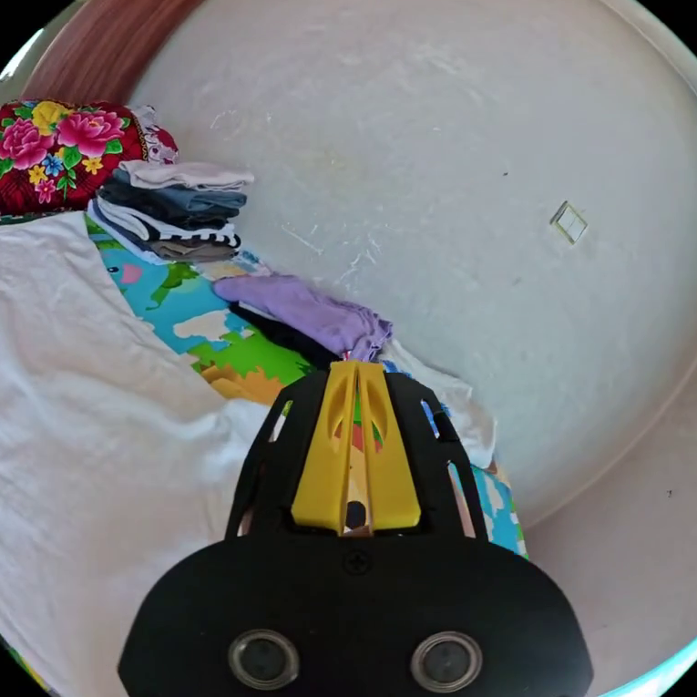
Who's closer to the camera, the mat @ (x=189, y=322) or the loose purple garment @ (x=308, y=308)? the mat
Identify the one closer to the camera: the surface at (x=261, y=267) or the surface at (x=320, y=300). the surface at (x=320, y=300)
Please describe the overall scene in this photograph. A gripper with yellow fingertips and a black body extends over a surface covered with a colourful cartoon-style patterned fabric or mat. A large white cloth is spread out on the left, with a stack of folded clothes and a purple garment lying near a pale wall. A red floral item sits at the upper left.
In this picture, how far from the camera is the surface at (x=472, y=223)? approximately 843 millimeters
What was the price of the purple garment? The photo cannot tell its price.
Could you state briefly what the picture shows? The picture shows a black and yellow gripper above a brightly patterned surface with folded clothes and a spread-out white cloth beside a pale wall.
